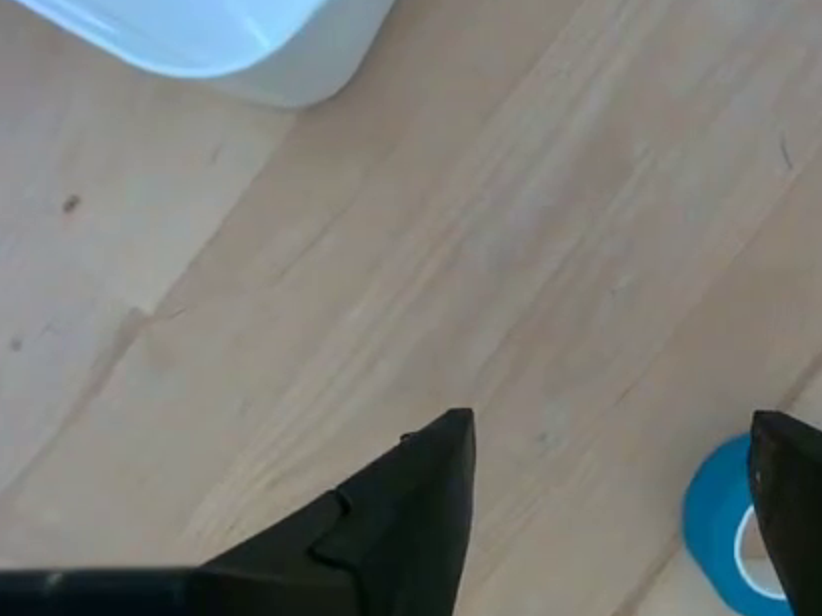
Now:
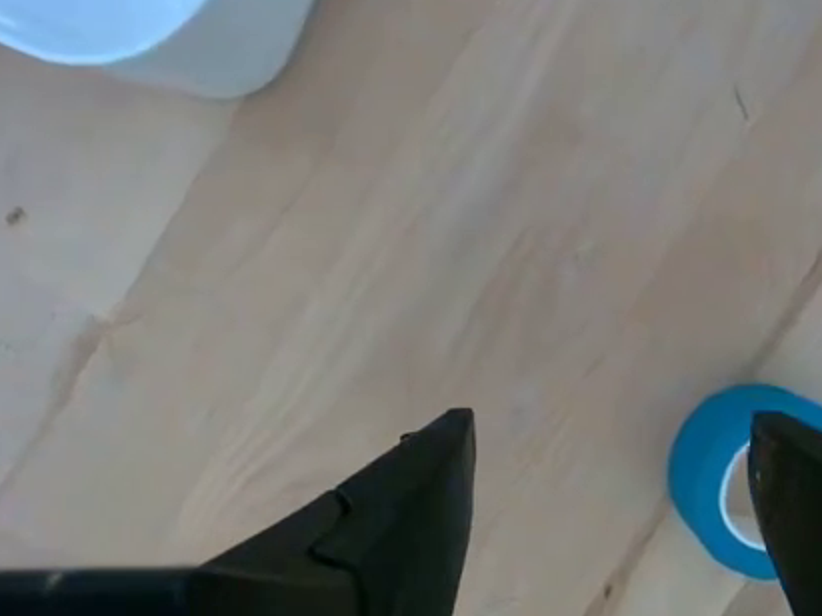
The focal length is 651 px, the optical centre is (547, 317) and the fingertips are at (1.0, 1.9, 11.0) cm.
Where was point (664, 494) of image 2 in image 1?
[678, 531]
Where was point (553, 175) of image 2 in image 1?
[599, 206]
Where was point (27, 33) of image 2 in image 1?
[127, 39]
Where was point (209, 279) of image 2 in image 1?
[253, 280]
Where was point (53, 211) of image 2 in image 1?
[107, 201]
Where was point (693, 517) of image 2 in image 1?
[705, 556]
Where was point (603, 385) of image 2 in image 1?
[629, 415]
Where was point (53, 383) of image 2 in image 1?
[89, 369]
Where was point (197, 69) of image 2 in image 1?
[277, 83]
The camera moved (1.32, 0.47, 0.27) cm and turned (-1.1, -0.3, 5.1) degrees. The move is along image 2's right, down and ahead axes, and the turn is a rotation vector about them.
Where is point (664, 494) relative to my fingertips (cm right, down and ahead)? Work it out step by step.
Same point in image 1: (678, 531)
Lens distortion: small
Corrected for the turn = (678, 531) rotated by (1.1, 0.3, -5.1) degrees = (699, 505)
Disparity in x = 699 - 664 = 35 px
Pixels from centre = 699 - 547 = 152 px
Depth = (focal length * move right - pixels from centre * move ahead) / disparity = (651 * 1.32 - 152 * 0.27) / 35 = (859.32 - 41.04) / 35 = 818.28 / 35 = 23.4 cm
Right of the camera = (x - centre x) * depth / focal length = (664 - 547) * 23.4 / 651 = 4.2 cm
Down from the camera = (y - centre y) * depth / focal length = (494 - 317) * 23.4 / 651 = 6.4 cm
Offset = (right, down, depth) - fingertips = (4.2, 6.4, 23.4) - (1.0, 1.9, 11.0) = (3.2, 4.5, 12.4) cm
If I closed now, would that point be between the fingertips? no
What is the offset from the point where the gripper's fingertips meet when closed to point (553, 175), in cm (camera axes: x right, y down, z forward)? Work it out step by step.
Same point in image 1: (599, 206)
Lens distortion: small
Corrected for the turn = (599, 206) rotated by (1.1, 0.3, -5.1) degrees = (592, 189)
Disparity in x = 592 - 553 = 39 px
Pixels from centre = 592 - 547 = 45 px
Depth = (focal length * move right - pixels from centre * move ahead) / disparity = (651 * 1.32 - 45 * 0.27) / 39 = (859.32 - 12.15) / 39 = 847.17 / 39 = 21.7 cm
Right of the camera = (x - centre x) * depth / focal length = (553 - 547) * 21.7 / 651 = 0.2 cm
Down from the camera = (y - centre y) * depth / focal length = (175 - 317) * 21.7 / 651 = -4.7 cm
Offset = (right, down, depth) - fingertips = (0.2, -4.7, 21.7) - (1.0, 1.9, 11.0) = (-0.8, -6.6, 10.7) cm
If I closed now, would that point be between the fingertips? no
